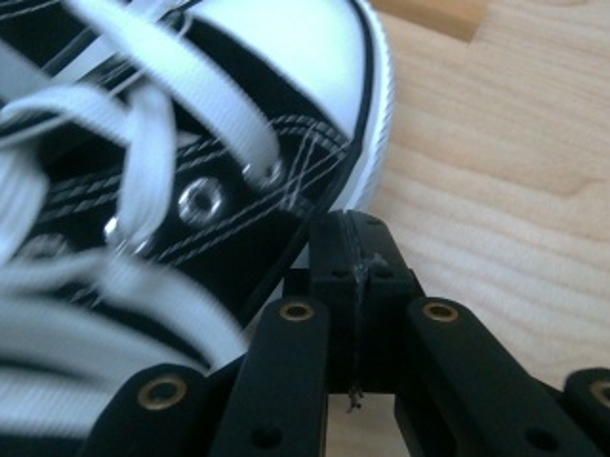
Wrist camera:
In this image, which is closer: the surface at (84, 218) or the surface at (508, 259)? Answer: It looks like the surface at (84, 218) is nearer.
Distance between the surface at (521, 115) and the surface at (508, 259) please Answer: Estimated: 63 mm.
I'd like to know which is nearer the camera: the surface at (504, 155) or the surface at (370, 284). Answer: The surface at (370, 284) is closest.
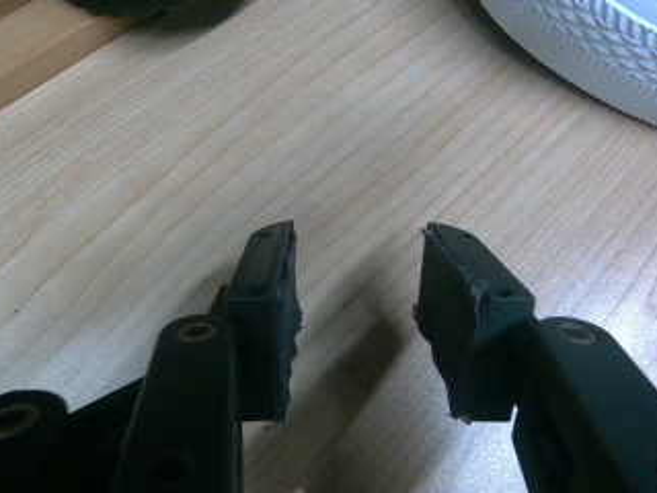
Distance between the surface at (536, 46) and the surface at (569, 124) please Answer: Estimated: 26 mm.
